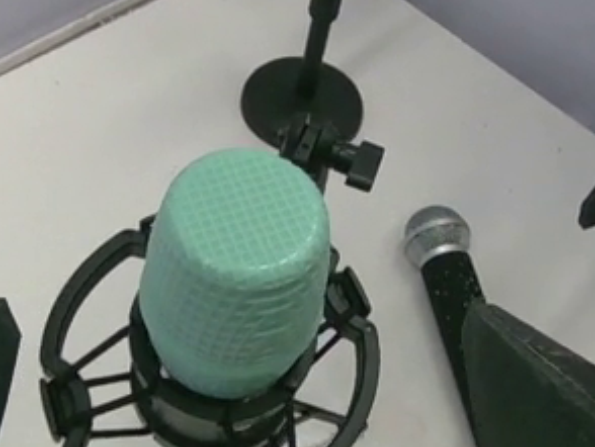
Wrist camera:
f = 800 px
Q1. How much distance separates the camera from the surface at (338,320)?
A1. It's 23.8cm away.

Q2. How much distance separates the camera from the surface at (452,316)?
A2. It's 57.5cm away.

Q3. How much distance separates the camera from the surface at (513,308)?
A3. It's 62.7cm away.

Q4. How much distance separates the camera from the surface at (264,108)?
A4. It's 69.7cm away.

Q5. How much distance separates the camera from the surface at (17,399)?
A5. It's 52.1cm away.

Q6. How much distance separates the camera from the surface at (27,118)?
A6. It's 66.5cm away.

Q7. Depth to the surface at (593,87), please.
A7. Roughly 78.2cm.

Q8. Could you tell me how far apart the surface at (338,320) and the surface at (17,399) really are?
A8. About 35.7cm, straight-line.

